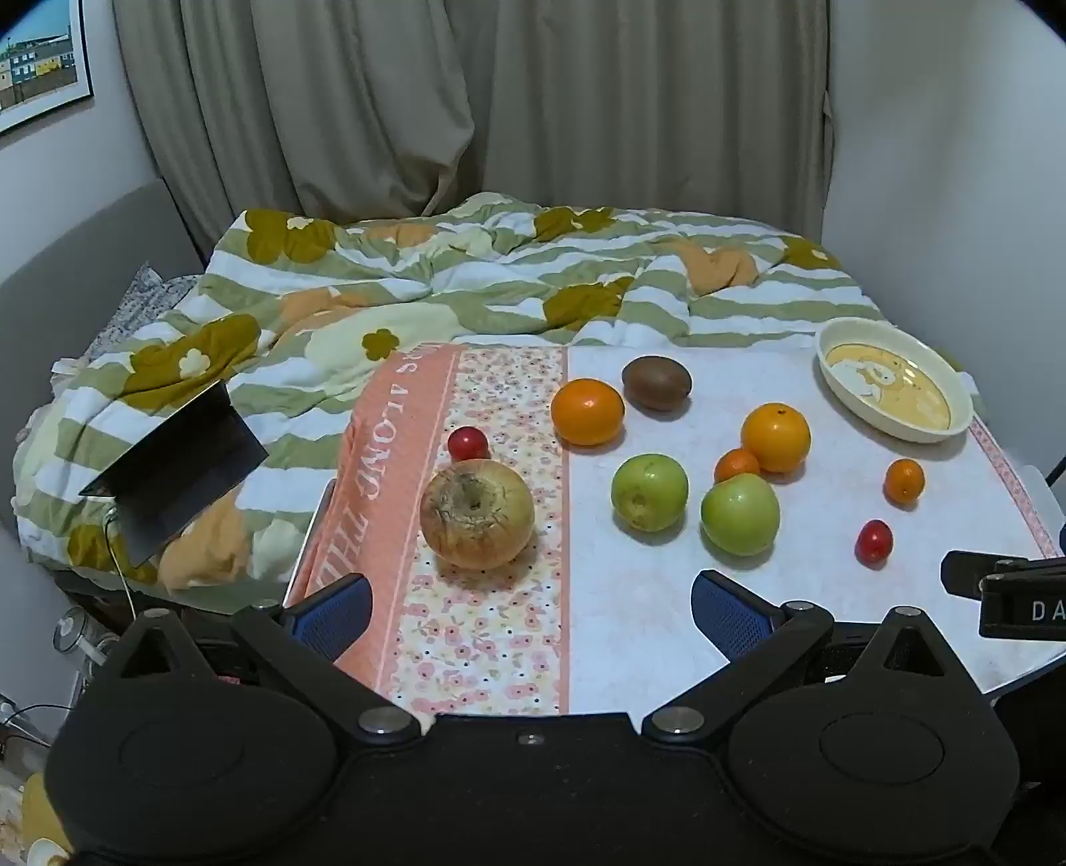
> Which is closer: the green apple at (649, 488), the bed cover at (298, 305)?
the green apple
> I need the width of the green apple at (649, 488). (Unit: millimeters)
about 51 mm
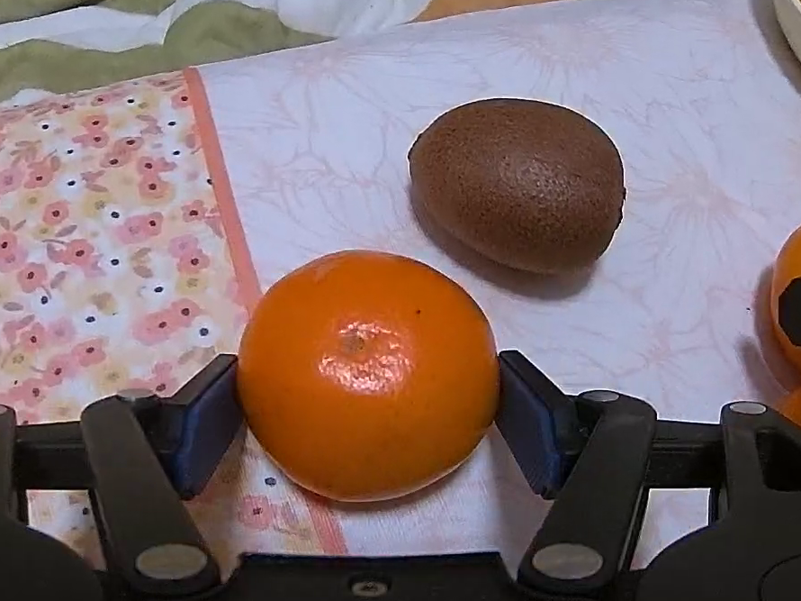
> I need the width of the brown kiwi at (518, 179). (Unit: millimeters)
about 61 mm
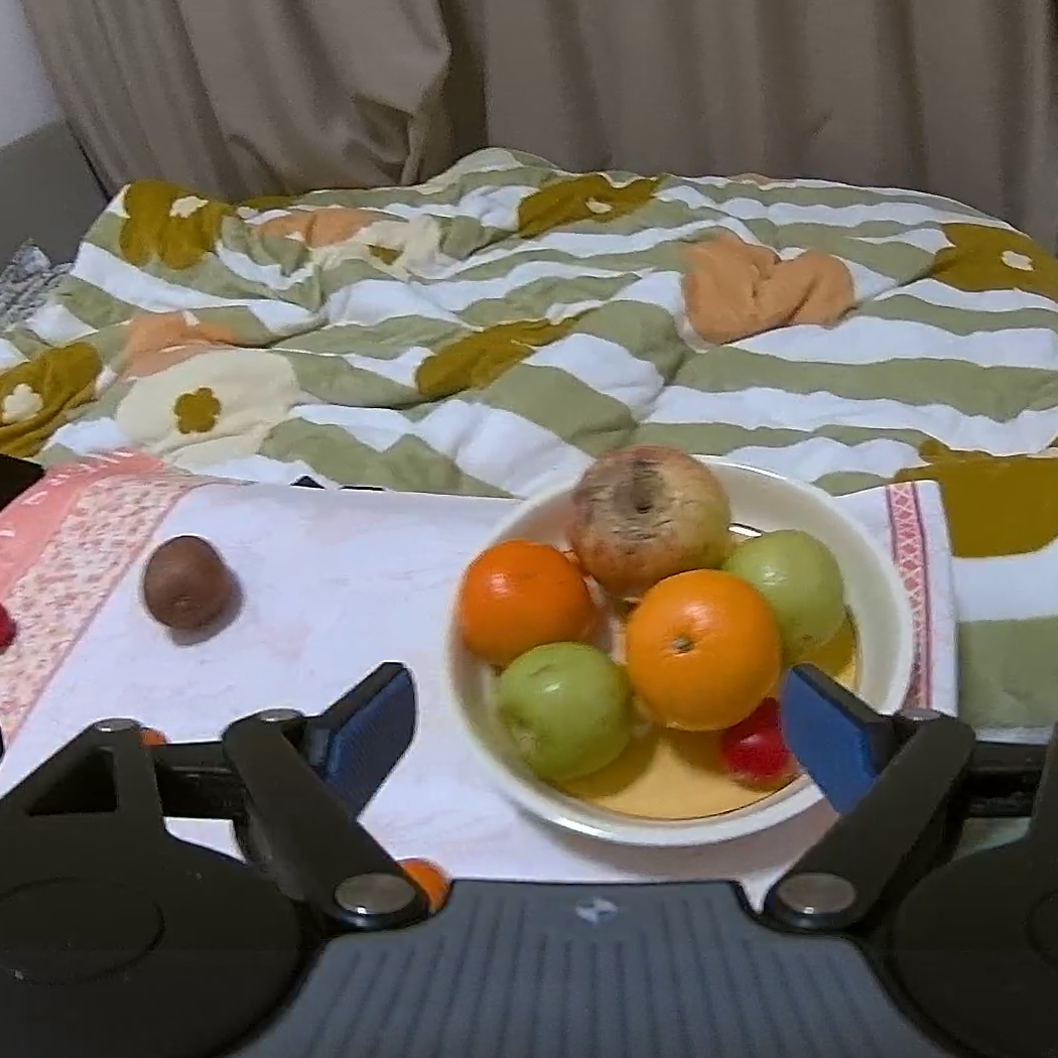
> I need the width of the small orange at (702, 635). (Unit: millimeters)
about 56 mm
